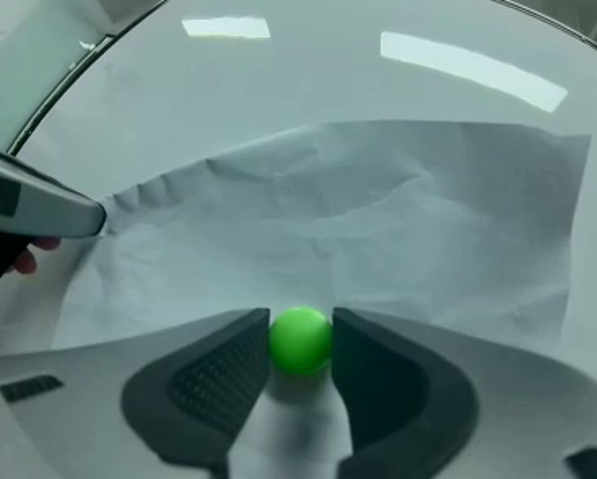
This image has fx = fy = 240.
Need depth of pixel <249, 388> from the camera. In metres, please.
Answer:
0.104 metres
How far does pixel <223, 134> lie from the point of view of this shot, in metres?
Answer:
0.151 metres
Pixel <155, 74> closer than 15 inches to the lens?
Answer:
yes
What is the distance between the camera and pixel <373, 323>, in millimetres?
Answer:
96 millimetres
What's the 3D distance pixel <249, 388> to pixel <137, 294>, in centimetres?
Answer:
8.2 centimetres
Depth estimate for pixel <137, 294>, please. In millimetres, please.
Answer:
129 millimetres
